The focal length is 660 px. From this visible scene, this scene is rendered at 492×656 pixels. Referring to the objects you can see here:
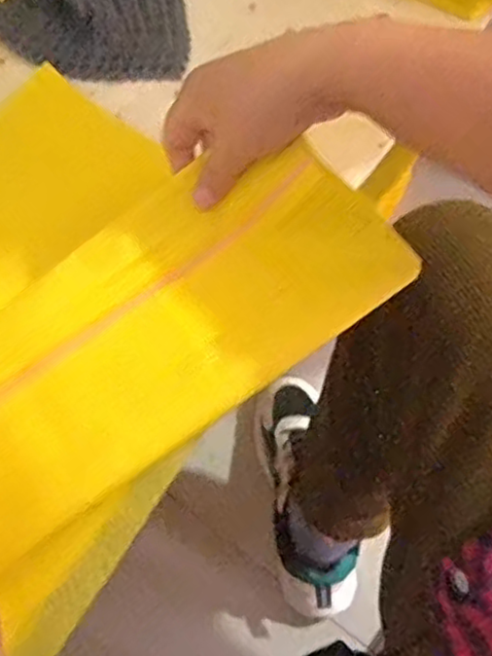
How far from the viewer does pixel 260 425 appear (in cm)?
82.1

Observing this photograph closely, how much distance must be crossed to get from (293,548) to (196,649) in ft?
0.507

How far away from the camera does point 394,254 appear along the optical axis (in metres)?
0.366

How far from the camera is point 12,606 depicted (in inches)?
13.54

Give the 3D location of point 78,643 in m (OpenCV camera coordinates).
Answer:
(-0.180, 0.336, 0.723)

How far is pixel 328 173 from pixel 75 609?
26.9 cm

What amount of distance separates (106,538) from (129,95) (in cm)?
34.4

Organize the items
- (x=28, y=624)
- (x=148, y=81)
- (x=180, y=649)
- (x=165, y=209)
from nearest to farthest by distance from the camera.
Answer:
1. (x=28, y=624)
2. (x=165, y=209)
3. (x=148, y=81)
4. (x=180, y=649)

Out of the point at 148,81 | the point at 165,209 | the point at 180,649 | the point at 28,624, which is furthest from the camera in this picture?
the point at 180,649

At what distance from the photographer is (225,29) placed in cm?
55.0

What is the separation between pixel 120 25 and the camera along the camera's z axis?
0.546 metres

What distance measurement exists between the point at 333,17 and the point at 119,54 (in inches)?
7.40

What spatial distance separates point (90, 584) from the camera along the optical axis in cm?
36.6

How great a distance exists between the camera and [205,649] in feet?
2.411

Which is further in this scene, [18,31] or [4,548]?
[18,31]

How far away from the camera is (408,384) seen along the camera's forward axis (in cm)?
50.2

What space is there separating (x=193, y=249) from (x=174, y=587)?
498 millimetres

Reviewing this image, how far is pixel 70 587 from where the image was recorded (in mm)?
360

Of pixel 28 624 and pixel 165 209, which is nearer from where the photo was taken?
pixel 28 624

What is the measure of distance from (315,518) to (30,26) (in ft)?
1.727

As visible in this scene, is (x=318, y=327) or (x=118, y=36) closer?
(x=318, y=327)

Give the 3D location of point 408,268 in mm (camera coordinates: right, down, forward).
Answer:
(90, -33, 368)

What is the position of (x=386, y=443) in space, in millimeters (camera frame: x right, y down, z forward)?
(108, 88, 525)
